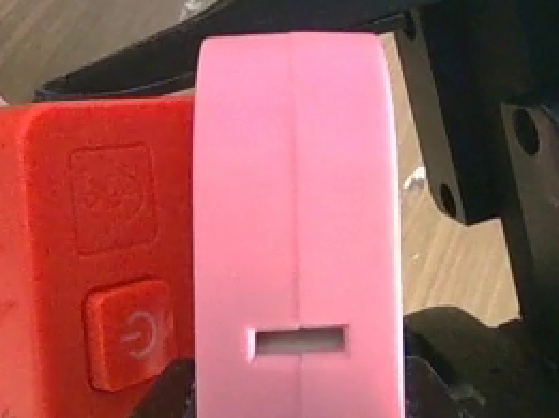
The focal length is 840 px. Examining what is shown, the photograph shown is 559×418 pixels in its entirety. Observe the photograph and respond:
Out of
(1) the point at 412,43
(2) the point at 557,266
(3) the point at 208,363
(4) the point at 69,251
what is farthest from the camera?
(1) the point at 412,43

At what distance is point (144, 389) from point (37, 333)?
1.7 centimetres

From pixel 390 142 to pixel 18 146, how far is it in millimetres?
49

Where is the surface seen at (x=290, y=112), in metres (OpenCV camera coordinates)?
(0.001, -0.009, 0.077)

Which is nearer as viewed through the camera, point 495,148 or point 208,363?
point 208,363

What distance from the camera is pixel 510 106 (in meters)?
0.138

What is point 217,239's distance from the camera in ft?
0.244

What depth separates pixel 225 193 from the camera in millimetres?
75

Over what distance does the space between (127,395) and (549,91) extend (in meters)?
0.079

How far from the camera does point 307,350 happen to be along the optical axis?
74 millimetres

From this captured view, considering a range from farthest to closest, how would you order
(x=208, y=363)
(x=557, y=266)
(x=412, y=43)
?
(x=412, y=43) → (x=557, y=266) → (x=208, y=363)

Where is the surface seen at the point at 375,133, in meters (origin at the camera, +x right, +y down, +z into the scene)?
(0.009, -0.007, 0.076)

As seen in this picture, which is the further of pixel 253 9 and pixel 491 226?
pixel 491 226

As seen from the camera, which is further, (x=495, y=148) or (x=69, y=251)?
(x=495, y=148)

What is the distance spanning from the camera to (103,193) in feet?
0.356

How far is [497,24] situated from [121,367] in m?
0.083

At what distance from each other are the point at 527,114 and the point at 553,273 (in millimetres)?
30

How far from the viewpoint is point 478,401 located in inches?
5.75

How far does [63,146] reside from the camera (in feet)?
0.344

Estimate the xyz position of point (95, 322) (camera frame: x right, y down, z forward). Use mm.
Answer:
(-23, 14, 106)

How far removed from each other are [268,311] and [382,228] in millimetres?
12

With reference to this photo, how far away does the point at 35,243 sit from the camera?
0.336 feet

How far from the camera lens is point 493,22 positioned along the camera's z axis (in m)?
0.142
